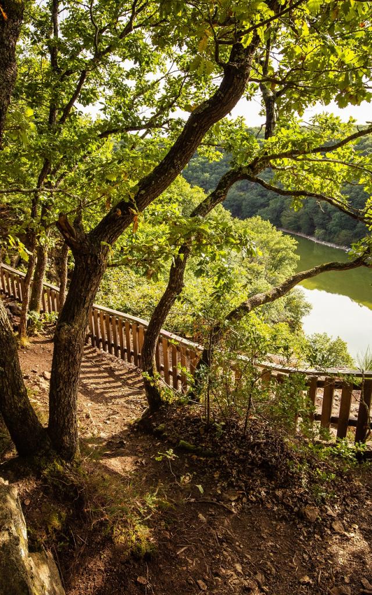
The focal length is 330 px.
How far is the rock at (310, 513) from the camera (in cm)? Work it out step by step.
Opposite edges: (302, 512), (319, 512)
True span ≈ 14.7 cm
Span in pixels = 319 − 302 = 17 px
Distance from the camera = focal length × true span ÷ span in pixels = 330 × 14.7 ÷ 17 = 285.4 cm
